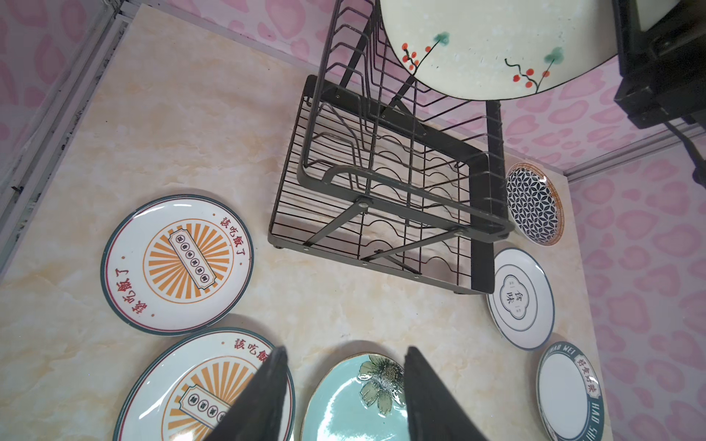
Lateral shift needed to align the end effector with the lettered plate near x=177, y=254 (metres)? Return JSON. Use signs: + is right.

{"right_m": -0.235}

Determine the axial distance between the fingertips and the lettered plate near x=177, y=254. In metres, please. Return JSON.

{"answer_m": 0.228}

